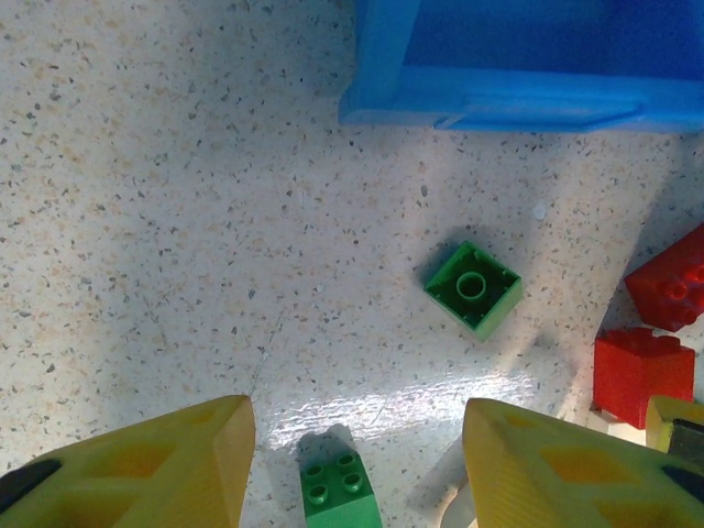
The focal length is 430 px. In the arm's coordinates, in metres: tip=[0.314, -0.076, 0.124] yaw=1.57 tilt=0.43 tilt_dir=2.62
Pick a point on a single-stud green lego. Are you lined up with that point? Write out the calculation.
Single-stud green lego: pixel (473, 286)
Where the gripper would land: (306, 312)
Error right in the image ≈ 0.076 m
Error up in the image ≈ 0.012 m
Image right, in the arm's axes = (cos(yaw), sin(yaw)) = (cos(1.57), sin(1.57)) = (0.001, 1.000)
Image up, in the arm's axes = (-sin(yaw), cos(yaw)) = (-1.000, 0.001)
Move = error right × image right + error up × image up = 0.076 × (0.001, 1.000) + 0.012 × (-1.000, 0.001) = (-0.012, 0.076) m
Goal = tip + move = (0.314, -0.076) + (-0.012, 0.076) = (0.302, 0.000) m
Distance to move = √((-0.012)² + 0.076²) = 0.077 m
Lined up (within 0.02 m)? 0.077 ≥ 0.02, so no
